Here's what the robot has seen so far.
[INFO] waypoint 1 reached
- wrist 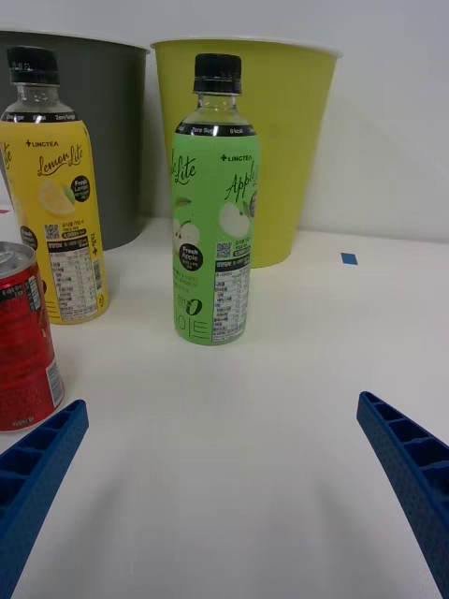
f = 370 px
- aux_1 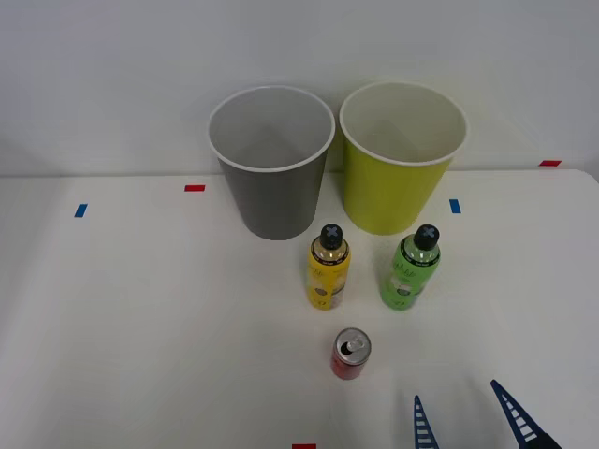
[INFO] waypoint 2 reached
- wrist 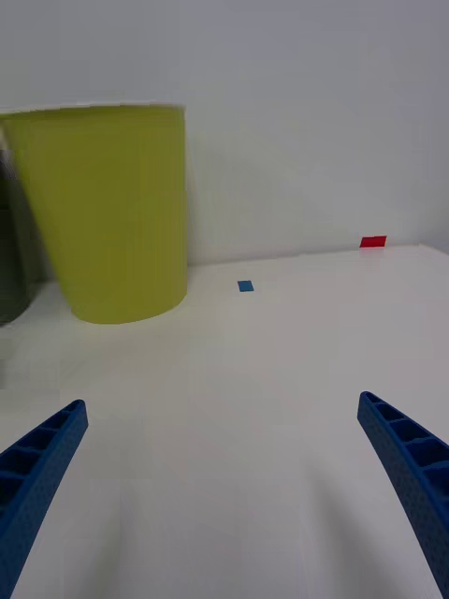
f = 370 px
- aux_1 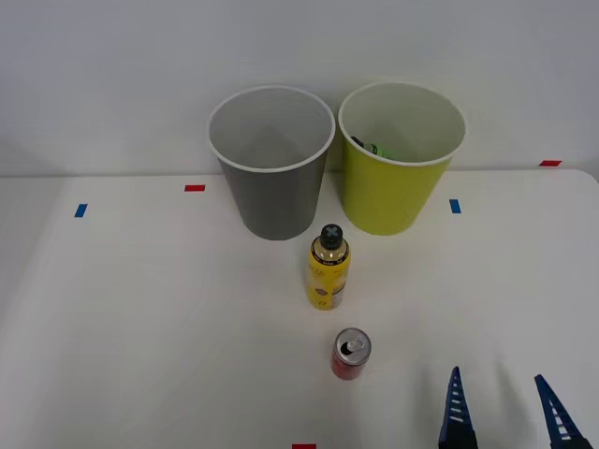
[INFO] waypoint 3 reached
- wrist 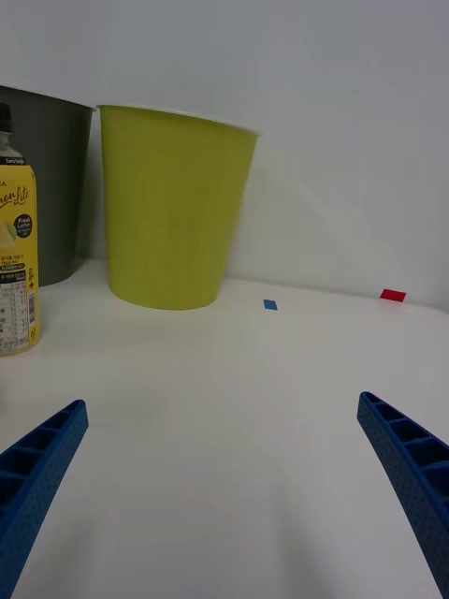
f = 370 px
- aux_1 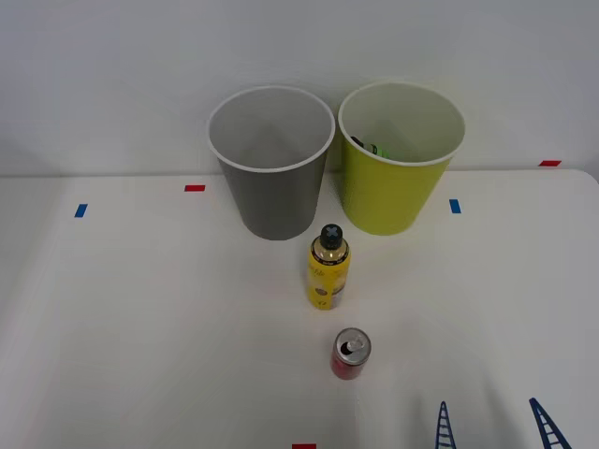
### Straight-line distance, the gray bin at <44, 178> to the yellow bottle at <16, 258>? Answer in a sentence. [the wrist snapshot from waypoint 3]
It's about 17.2 cm.

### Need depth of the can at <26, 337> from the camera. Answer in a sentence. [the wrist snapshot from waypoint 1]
It's 20.0 cm away.

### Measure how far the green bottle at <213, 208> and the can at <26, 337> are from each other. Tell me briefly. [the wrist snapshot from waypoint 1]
Straight line: 13.9 cm.

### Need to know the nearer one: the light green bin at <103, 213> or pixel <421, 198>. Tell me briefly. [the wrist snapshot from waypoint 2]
Looks like the light green bin at <103, 213>.

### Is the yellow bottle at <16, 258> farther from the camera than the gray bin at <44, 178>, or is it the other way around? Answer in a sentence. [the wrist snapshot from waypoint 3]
The gray bin is farther.

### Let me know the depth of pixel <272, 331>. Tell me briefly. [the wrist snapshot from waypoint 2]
39.8 cm, roughly.

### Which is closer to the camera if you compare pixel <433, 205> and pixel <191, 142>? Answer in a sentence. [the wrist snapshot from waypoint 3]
Pixel <191, 142> is closer to the camera.

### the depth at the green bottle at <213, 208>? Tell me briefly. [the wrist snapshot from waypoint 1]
Maybe 24.7 cm.

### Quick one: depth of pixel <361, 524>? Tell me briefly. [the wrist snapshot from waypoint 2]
Depth: 20.3 cm.

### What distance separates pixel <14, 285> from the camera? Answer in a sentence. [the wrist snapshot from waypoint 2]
Pixel <14, 285> sits about 45.9 cm away.

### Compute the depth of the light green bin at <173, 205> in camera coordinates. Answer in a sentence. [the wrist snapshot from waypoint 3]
I'd estimate 41.5 cm.

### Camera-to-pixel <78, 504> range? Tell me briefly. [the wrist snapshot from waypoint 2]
22.5 cm from the camera.

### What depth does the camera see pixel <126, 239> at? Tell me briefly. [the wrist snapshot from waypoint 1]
About 49.8 cm.

